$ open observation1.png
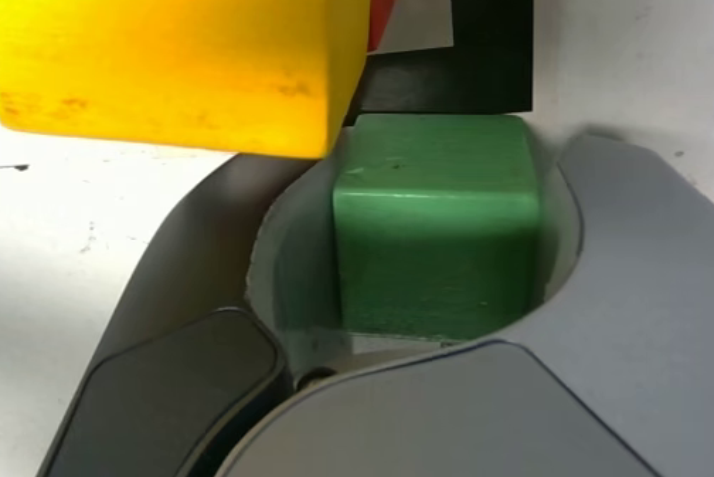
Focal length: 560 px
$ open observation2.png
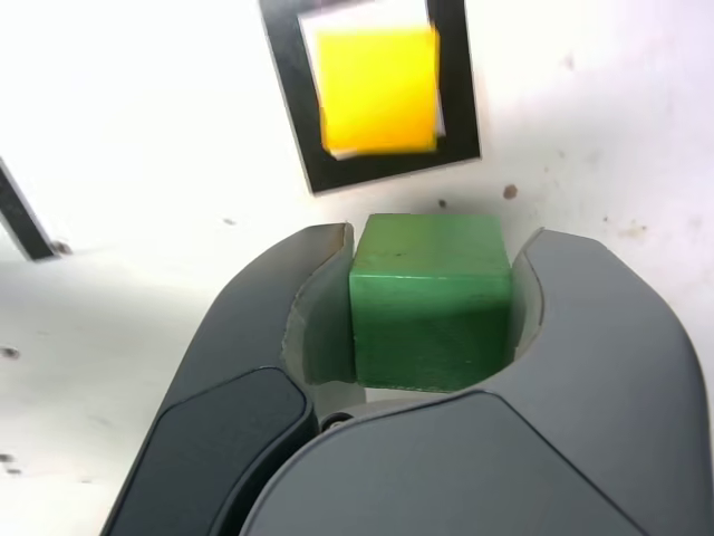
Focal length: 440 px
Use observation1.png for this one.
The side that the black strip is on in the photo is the right.
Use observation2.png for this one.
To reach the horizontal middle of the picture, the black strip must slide right.
